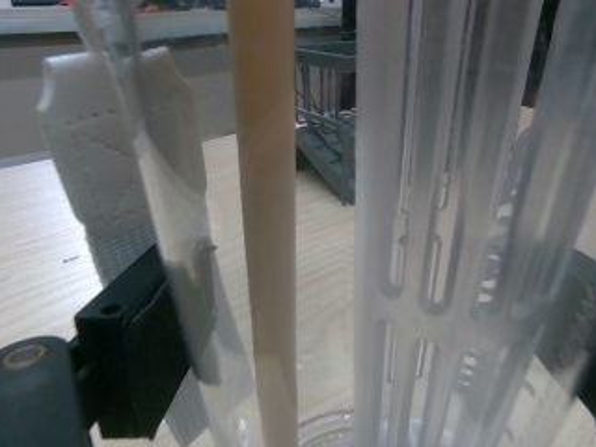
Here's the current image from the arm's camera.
Operator: Could you estimate how far the point at <4, 49> is from the camera? Use a full sentence.
Robot: In camera coordinates, the point at <4, 49> has a depth of 125.2 centimeters.
Operator: What is the depth value of the point at <12, 200>? Use a full sentence.
Robot: The z-distance from the camera to the point at <12, 200> is 33.1 centimeters.
Operator: Depth estimate for the point at <79, 347>, please. Use a full sentence.
Robot: From the lens, the point at <79, 347> is about 6.7 centimeters away.
Operator: The point at <99, 349> is how far from the point at <79, 347>? Use a full sentence.
Robot: The straight-line distance between the point at <79, 347> and the point at <99, 349> is 0.4 centimeters.
Operator: Kindly provide the distance between the point at <4, 49> and the point at <21, 235>. Use a full sentence.
Robot: The point at <4, 49> and the point at <21, 235> sit about 128.7 centimeters from each other.
Operator: Given 5 centimeters, is the point at <170, 343> nearer the camera than that? Answer yes or no.
Robot: no
Operator: For this image, determine the depth of the point at <99, 349>. Use a full sentence.
Robot: The range from the camera to the point at <99, 349> is 6.7 centimeters.
